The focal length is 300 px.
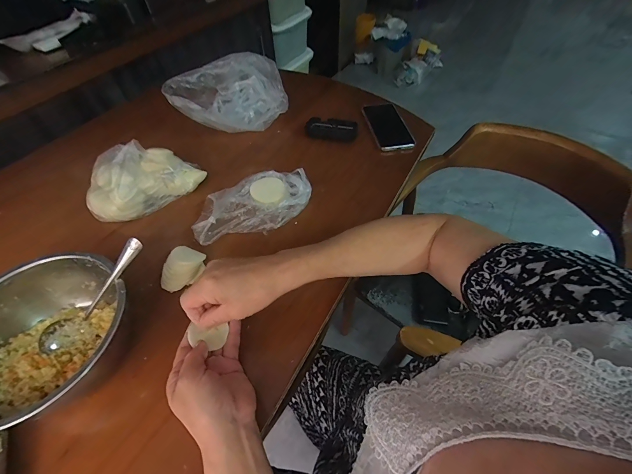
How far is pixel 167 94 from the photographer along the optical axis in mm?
556

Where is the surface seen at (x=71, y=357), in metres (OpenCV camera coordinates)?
(-0.284, 0.140, 0.343)

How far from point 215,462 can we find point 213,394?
54 millimetres

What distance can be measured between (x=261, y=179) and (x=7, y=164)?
0.66 metres

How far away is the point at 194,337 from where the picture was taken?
35.0 centimetres

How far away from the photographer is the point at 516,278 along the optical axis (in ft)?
0.83

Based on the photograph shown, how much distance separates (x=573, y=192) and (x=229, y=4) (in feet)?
4.28

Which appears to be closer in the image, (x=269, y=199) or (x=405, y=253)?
(x=405, y=253)

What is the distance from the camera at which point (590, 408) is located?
0.17 m

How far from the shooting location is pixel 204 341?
1.158 feet

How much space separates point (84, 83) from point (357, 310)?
1153 millimetres

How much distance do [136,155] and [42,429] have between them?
384 millimetres

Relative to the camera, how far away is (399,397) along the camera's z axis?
26.9 centimetres

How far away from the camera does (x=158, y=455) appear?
30.3cm

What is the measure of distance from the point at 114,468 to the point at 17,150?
2.589 feet

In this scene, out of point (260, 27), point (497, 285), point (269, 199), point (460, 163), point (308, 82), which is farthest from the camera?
point (260, 27)

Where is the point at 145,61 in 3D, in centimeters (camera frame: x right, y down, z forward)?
(-48.6, -50.1, 84.2)

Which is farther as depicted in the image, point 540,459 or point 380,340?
point 380,340

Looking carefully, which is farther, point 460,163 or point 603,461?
point 460,163

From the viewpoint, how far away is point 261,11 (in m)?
1.21

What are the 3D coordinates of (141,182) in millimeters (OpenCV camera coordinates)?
(-302, -94, 510)

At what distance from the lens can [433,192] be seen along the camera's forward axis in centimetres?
176.8

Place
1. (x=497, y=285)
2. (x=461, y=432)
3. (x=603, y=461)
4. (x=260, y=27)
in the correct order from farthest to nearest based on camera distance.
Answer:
(x=260, y=27) → (x=497, y=285) → (x=461, y=432) → (x=603, y=461)
